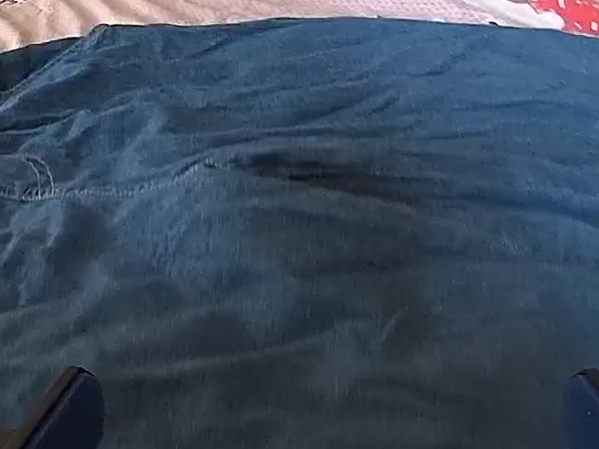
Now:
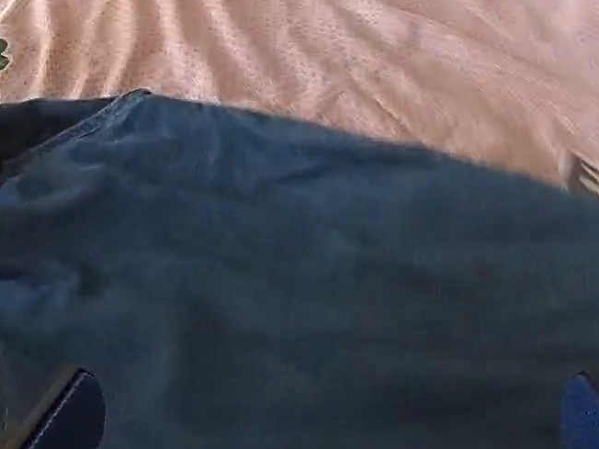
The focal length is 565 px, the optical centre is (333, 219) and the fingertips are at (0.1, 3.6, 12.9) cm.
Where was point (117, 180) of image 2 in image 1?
[103, 64]
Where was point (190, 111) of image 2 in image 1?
[139, 30]
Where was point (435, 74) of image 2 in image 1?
[284, 1]
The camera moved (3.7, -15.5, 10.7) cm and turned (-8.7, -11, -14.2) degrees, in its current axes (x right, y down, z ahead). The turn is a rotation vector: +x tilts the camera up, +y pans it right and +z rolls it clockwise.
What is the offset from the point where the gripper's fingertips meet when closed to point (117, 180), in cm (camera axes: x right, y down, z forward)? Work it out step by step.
Match in image 1: (103, 64)
Lens distortion: too large to triangulate
Depth by eye ≈ 21.1 cm
Right of the camera ≈ -8.5 cm
Down from the camera ≈ -1.5 cm
Offset = (right, down, depth) - fingertips = (-8.5, -1.5, 21.1) - (0.1, 3.6, 12.9) = (-8.6, -5.1, 8.2) cm
Between the fingers? no
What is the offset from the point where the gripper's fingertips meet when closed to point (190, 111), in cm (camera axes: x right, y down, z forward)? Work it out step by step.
Match in image 1: (139, 30)
Lens distortion: too large to triangulate
Depth by eye ≈ 23.1 cm
Right of the camera ≈ -6.1 cm
Down from the camera ≈ -4.6 cm
Offset = (right, down, depth) - fingertips = (-6.1, -4.6, 23.1) - (0.1, 3.6, 12.9) = (-6.2, -8.2, 10.2) cm
Between the fingers? no
